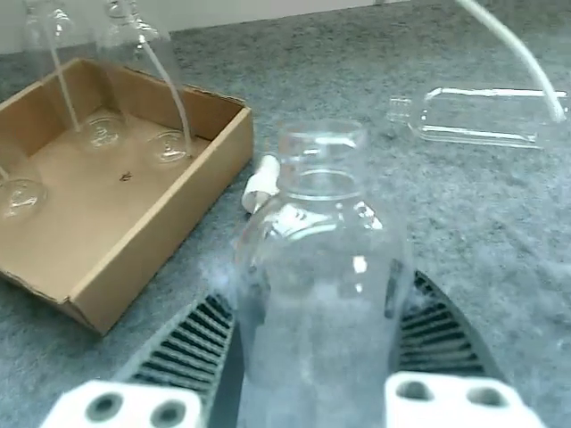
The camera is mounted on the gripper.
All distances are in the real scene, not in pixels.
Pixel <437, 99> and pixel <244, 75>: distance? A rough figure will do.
16 centimetres
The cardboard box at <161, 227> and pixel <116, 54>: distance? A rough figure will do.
10 centimetres
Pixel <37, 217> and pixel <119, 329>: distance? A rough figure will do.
10 centimetres
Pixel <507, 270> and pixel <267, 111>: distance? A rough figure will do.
20 centimetres
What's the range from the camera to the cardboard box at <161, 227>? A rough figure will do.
21 centimetres
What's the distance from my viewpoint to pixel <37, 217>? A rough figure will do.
26 centimetres
